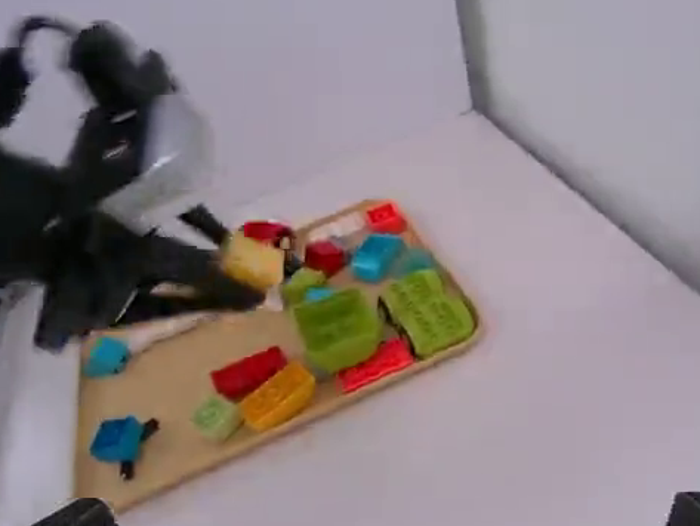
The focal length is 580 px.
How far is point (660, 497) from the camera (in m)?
0.377
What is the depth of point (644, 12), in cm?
45.4
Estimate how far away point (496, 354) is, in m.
0.492
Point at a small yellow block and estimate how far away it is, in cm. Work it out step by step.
Location: (286, 393)
Opposite edges: (249, 423), (311, 373)
Apparent span = √((311 - 249)² + (423 - 373)²) = 80 px
Actual span ≈ 6.5 cm
Depth = focal length · actual span / apparent span = 580 · 6.5 / 80 = 47.1 cm
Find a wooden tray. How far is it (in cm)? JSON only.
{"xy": [165, 383], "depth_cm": 56.0}
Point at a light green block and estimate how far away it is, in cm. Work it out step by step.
Location: (216, 418)
Opposite edges: (202, 403), (232, 432)
Apparent span = √((232 - 202)² + (432 - 403)²) = 42 px
Actual span ≈ 3.7 cm
Depth = focal length · actual span / apparent span = 580 · 3.7 / 42 = 51.1 cm
